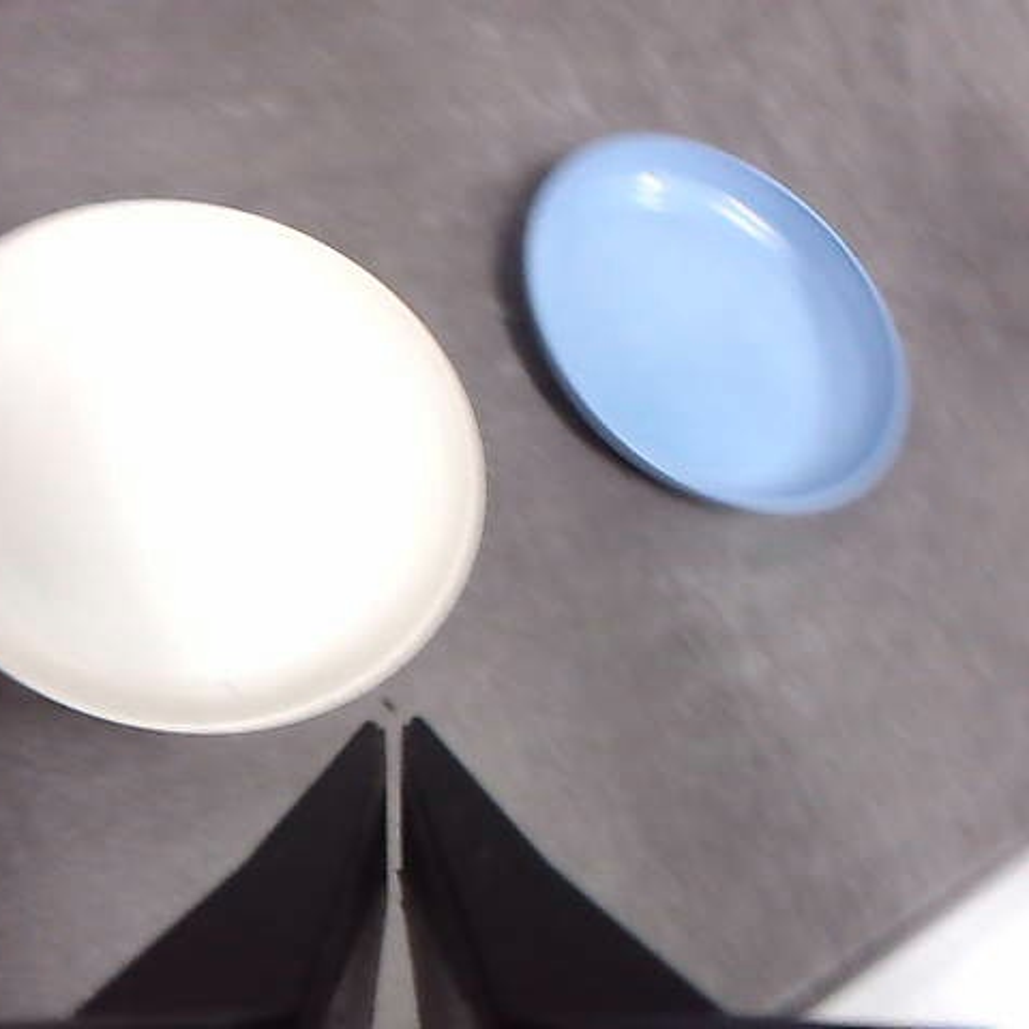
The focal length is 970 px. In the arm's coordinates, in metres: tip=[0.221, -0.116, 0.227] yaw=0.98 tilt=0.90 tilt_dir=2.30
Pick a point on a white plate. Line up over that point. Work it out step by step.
White plate: at (179, 461)
Going straight down, the gripper lands at: (200, 930)
Error right in the picture ~ -0.024 m
Error up in the picture ~ 0.156 m
Picture right, in the arm's axes = (cos(yaw), sin(yaw)) = (cos(0.98), sin(0.98)) = (0.557, 0.830)
Picture up, in the arm's axes = (-sin(yaw), cos(yaw)) = (-0.830, 0.557)
Move = error right * picture right + error up * picture up = -0.024 * (0.557, 0.830) + 0.156 * (-0.830, 0.557) = (-0.143, 0.067) m
New position = tip + move = (0.221, -0.116) + (-0.143, 0.067) = (0.078, -0.049) m
Length of the move = sqrt((-0.143)**2 + 0.067**2) = 0.158 m
Lined up to begin with (within 0.02 m)? 0.158 >= 0.02, so no
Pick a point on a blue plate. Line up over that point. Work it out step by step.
Blue plate: at (714, 318)
Going straight down, the gripper lands at: (200, 930)
Error right in the picture ~ 0.222 m
Error up in the picture ~ 0.280 m
Picture right, in the arm's axes = (cos(yaw), sin(yaw)) = (cos(0.98), sin(0.98)) = (0.557, 0.830)
Picture up, in the arm's axes = (-sin(yaw), cos(yaw)) = (-0.830, 0.557)
Move = error right * picture right + error up * picture up = 0.222 * (0.557, 0.830) + 0.280 * (-0.830, 0.557) = (-0.109, 0.340) m
New position = tip + move = (0.221, -0.116) + (-0.109, 0.340) = (0.112, 0.224) m
Length of the move = sqrt((-0.109)**2 + 0.340**2) = 0.357 m
Lined up to begin with (within 0.02 m)? 0.357 >= 0.02, so no
